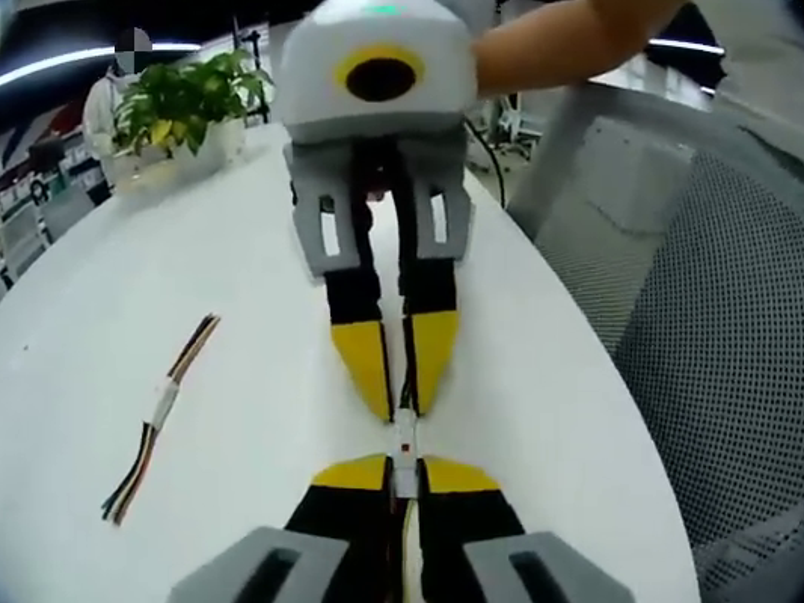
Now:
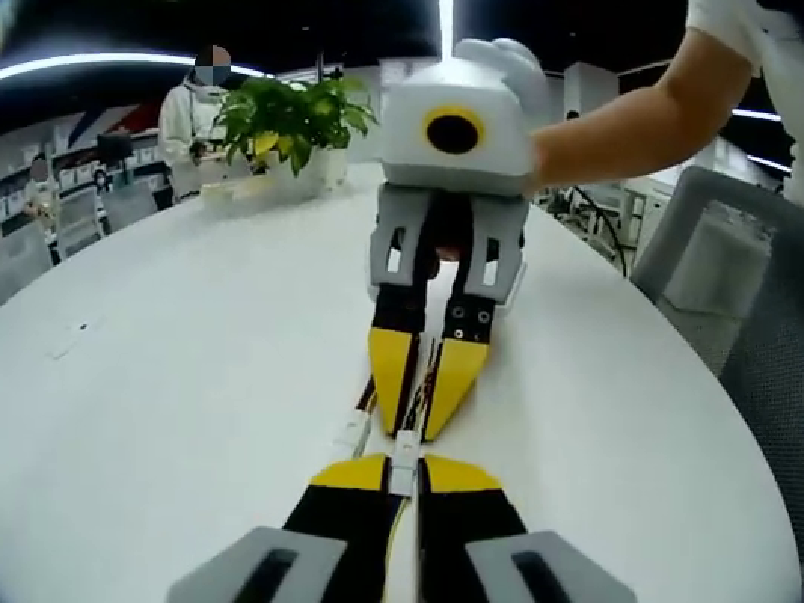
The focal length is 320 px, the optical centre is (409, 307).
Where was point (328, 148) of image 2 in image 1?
[224, 120]
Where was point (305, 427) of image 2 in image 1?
[147, 393]
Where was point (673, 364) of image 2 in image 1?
[517, 305]
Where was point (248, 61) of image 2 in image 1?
[172, 35]
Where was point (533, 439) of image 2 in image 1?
[299, 395]
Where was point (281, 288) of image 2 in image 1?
[158, 275]
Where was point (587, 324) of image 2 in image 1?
hidden
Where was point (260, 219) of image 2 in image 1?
[165, 204]
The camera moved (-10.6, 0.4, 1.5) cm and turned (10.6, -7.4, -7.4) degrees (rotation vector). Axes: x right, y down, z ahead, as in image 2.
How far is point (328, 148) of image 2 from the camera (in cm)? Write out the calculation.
Same point in image 1: (224, 120)
Lens distortion: too large to triangulate
Depth by eye ≈ 63.3 cm
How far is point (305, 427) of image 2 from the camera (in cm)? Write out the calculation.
Same point in image 1: (147, 393)
Lens distortion: too large to triangulate
Depth by eye ≈ 14.4 cm
